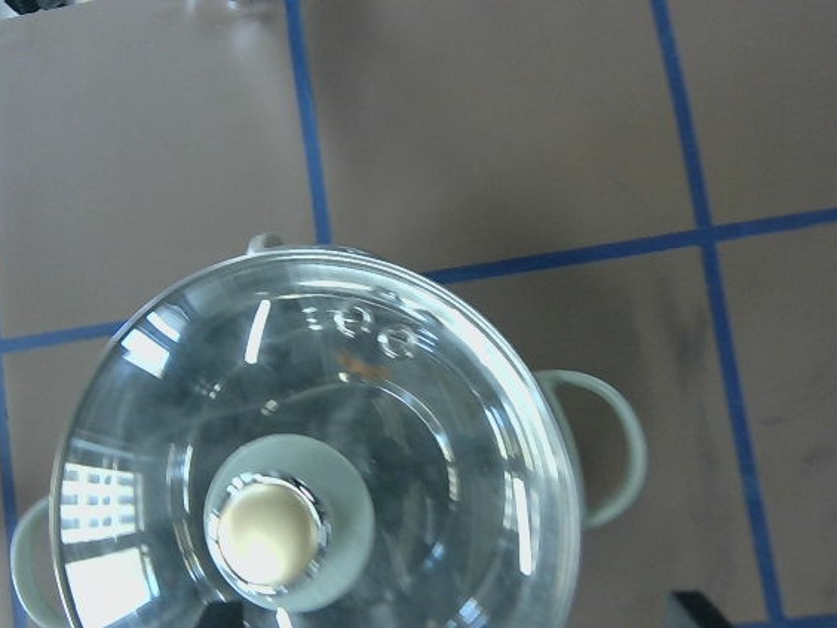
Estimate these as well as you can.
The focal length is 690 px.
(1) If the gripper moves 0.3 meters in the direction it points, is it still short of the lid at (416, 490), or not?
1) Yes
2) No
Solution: 2
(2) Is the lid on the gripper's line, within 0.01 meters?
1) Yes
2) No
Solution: 2
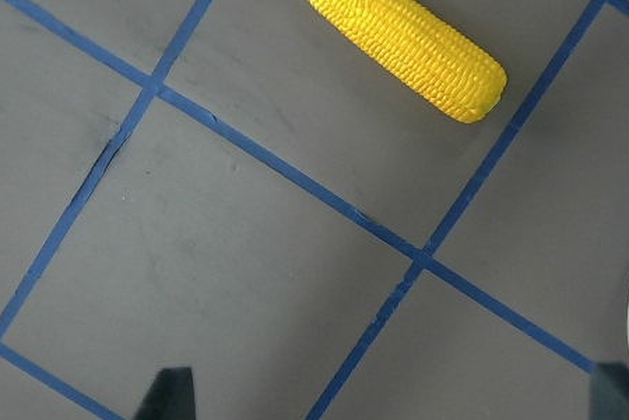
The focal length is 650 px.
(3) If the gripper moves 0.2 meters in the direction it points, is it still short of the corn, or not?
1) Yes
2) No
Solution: 1
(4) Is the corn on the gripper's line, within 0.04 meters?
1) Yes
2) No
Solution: 2
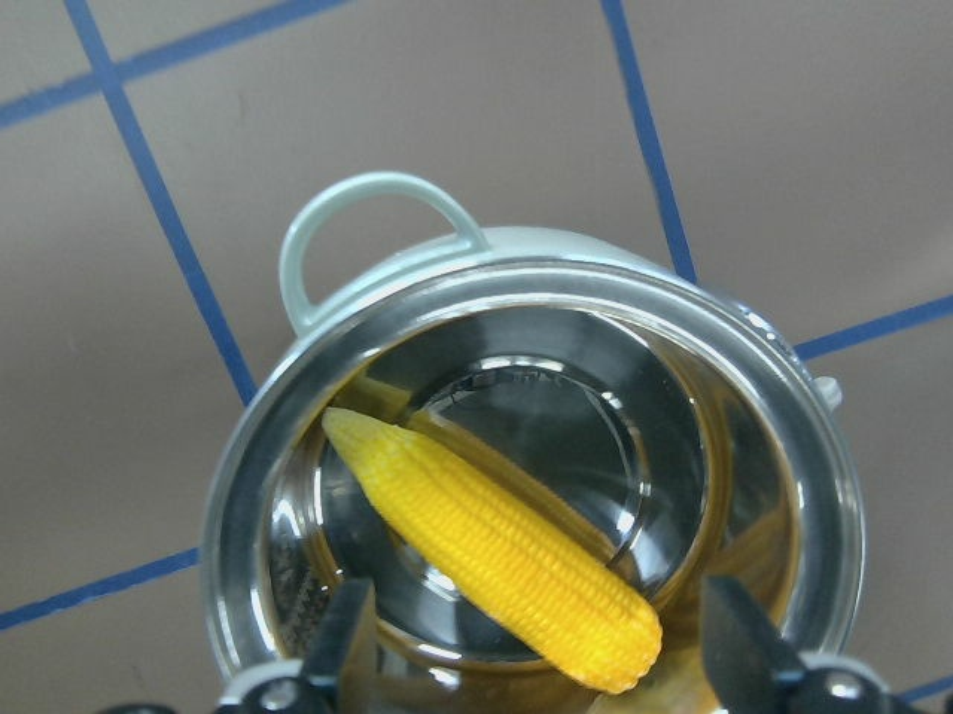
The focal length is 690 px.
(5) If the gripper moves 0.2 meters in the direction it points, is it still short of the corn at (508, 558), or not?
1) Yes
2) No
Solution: 2
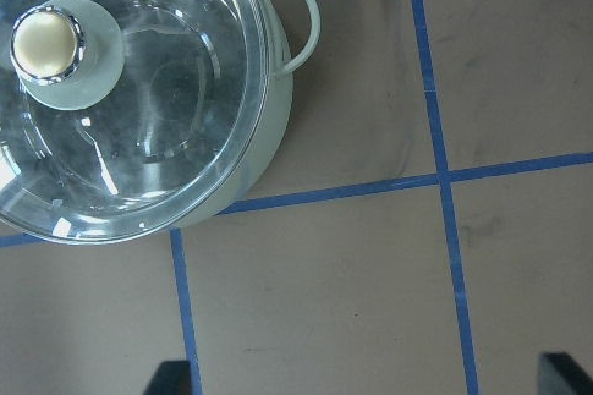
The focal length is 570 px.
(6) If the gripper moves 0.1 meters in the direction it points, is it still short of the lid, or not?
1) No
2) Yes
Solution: 2
